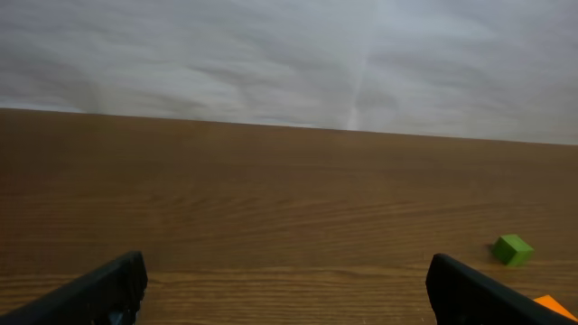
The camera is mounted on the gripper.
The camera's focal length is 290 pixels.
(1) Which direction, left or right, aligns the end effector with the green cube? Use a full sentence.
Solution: The side of the gripper that the green cube is on is the right.
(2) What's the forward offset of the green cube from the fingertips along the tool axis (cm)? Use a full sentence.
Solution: The approach-axis offset between the TCP and the green cube is 21.1 centimetres.
